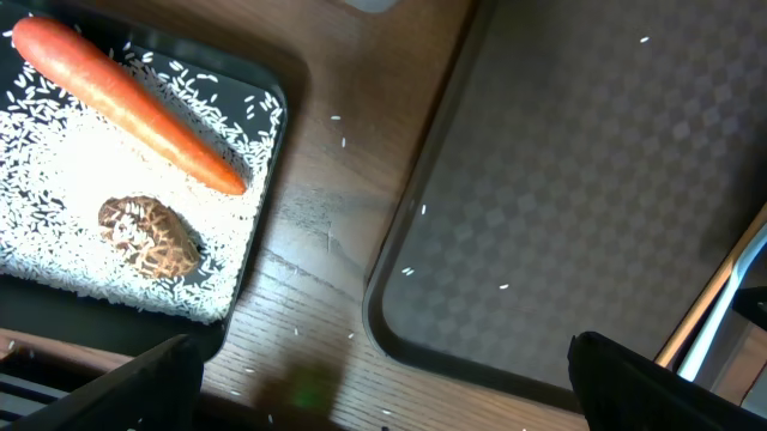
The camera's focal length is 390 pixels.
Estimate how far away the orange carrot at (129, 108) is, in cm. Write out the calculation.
Physical size ~ 2.6 cm
Endpoints: (118, 125), (143, 88)
Size in the image = sqrt((143 - 118)**2 + (125 - 88)**2) = 45 px
Depth = focal length * physical size / size in the image = 390 * 2.6 / 45 = 22.5 cm
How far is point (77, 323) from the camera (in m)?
0.247
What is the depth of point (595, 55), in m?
0.264
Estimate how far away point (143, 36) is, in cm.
22.9
